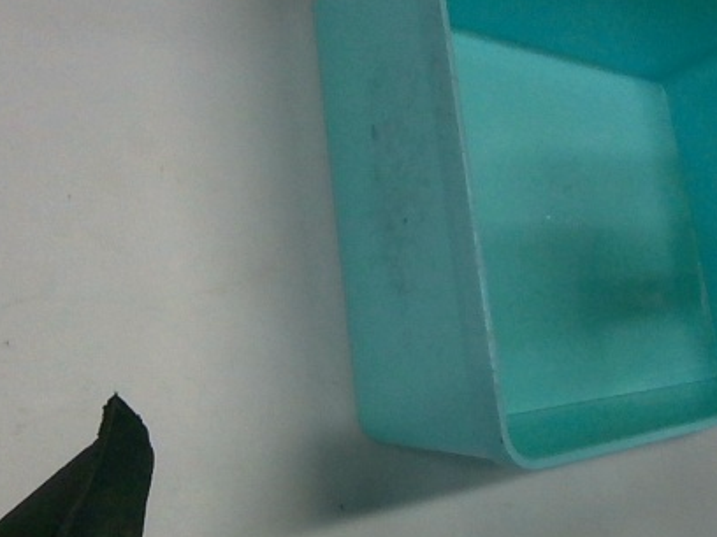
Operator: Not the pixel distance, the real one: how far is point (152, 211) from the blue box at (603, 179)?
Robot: Roughly 0.287 m
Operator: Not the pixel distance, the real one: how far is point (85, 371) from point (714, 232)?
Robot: Roughly 0.407 m
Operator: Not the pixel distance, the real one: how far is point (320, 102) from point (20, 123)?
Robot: Roughly 0.128 m
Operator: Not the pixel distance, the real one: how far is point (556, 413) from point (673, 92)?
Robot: Roughly 0.272 m
